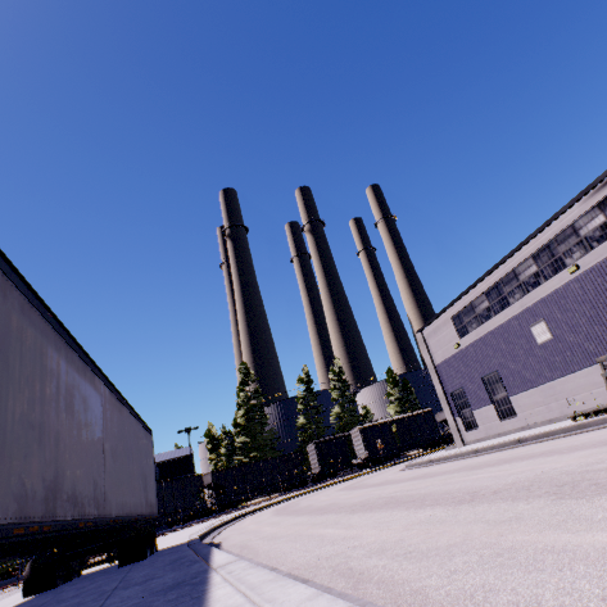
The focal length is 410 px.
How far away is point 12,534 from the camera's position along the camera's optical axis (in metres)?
4.30

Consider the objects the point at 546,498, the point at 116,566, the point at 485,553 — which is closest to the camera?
the point at 485,553

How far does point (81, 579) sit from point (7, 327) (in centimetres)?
955

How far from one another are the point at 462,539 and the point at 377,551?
3.70 feet

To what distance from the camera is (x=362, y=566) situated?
4319mm

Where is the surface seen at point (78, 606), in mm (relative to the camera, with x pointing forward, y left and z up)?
(5893, 2894, -3940)

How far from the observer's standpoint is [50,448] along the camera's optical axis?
5.61m

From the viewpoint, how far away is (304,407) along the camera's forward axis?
6014 cm

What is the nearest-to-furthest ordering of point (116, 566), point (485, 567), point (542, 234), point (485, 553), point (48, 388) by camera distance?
point (485, 567), point (485, 553), point (48, 388), point (116, 566), point (542, 234)

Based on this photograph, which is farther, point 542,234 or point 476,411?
point 476,411

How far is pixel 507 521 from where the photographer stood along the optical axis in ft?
13.8

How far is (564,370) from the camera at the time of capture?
17.7 metres

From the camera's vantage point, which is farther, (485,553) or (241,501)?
(241,501)

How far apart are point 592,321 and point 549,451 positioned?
8.91m

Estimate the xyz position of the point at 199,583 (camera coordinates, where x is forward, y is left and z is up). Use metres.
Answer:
(4.62, 1.06, -2.93)

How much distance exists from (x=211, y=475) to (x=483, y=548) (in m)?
46.4

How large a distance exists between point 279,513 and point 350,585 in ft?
54.6

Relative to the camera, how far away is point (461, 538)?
163 inches

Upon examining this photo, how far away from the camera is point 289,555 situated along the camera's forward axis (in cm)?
657

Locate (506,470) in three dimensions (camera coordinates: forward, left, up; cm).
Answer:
(873, -440, -357)

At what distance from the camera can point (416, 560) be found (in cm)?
389

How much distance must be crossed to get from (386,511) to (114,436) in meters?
5.91
